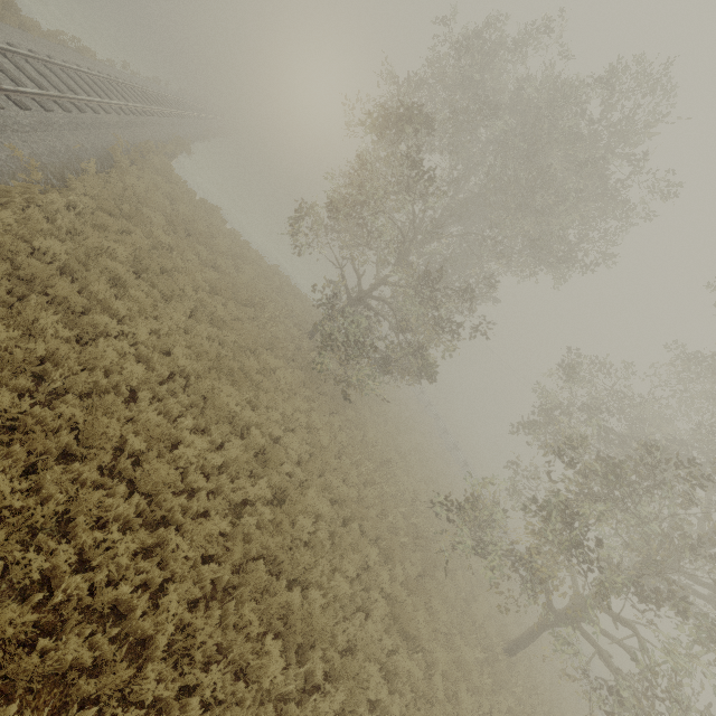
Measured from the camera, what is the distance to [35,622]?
4.24m

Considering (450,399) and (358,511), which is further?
(450,399)

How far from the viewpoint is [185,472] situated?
733cm

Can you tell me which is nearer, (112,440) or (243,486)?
(112,440)

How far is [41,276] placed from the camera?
702 centimetres

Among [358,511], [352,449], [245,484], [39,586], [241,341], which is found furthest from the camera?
[352,449]

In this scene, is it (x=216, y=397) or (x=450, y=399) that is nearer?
(x=216, y=397)

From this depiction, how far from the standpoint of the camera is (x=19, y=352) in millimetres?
5566

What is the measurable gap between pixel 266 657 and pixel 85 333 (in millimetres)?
6867

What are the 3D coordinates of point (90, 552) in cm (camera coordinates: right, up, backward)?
(-371, -269, -496)

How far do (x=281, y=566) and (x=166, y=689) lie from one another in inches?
114

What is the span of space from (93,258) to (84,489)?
643 cm

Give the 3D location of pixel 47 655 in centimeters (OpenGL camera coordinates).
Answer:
(-347, -332, -400)

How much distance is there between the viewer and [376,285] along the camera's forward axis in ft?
60.8

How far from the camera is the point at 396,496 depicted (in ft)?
50.5

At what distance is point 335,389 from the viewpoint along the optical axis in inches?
720

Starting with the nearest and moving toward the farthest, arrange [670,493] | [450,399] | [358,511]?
[670,493], [358,511], [450,399]

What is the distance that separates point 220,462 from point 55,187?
360 inches

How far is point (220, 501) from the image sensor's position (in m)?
7.21

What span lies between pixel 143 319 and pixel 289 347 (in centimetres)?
771

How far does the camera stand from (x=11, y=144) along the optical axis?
8875 mm
